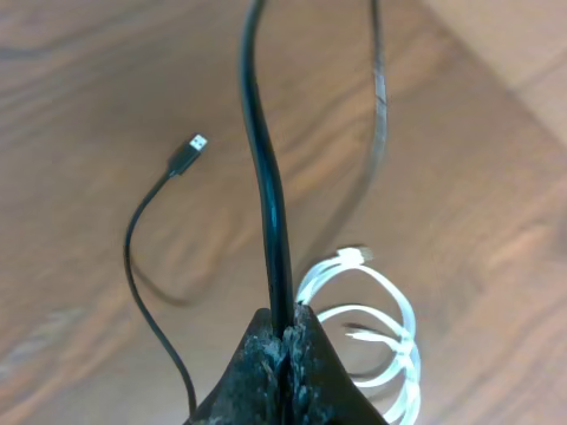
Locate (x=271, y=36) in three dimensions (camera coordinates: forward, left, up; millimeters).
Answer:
(394, 13, 182)

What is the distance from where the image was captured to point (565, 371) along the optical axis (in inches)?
13.90

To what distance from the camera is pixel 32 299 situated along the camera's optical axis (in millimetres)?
303

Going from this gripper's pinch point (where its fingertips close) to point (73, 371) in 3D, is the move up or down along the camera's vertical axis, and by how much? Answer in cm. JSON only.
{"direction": "down", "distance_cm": 9.0}

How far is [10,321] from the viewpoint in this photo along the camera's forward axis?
29.7 centimetres

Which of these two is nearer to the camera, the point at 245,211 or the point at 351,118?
the point at 245,211

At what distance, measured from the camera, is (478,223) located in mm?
376

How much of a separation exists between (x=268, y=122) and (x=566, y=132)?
1.042 ft

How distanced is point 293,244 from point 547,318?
0.249 m

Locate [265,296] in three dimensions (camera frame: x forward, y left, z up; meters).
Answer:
(0.331, 0.016, -0.073)

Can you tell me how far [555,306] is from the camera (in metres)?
0.366

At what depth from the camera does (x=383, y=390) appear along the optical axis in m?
0.327

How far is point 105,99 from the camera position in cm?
35.1

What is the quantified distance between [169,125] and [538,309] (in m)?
0.387

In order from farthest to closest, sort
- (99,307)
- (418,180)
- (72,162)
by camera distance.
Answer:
(418,180)
(72,162)
(99,307)

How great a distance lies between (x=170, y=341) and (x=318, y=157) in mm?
210

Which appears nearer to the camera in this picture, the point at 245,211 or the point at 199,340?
the point at 199,340

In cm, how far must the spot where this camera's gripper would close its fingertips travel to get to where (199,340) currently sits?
24.1

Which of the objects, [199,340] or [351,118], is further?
[351,118]

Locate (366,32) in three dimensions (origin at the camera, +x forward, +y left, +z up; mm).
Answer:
(412, -89, 194)

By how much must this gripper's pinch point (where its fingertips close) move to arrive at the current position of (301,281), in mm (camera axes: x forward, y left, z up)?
(244, -18, -26)

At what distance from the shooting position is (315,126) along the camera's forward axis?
0.377 metres

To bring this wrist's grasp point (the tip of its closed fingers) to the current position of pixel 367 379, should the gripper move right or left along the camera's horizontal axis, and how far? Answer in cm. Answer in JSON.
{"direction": "right", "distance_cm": 7.4}

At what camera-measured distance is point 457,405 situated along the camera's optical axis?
13.08 inches

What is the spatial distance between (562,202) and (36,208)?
0.502 m

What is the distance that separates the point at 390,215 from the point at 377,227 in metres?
0.018

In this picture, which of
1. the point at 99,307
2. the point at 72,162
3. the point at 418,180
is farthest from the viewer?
the point at 418,180
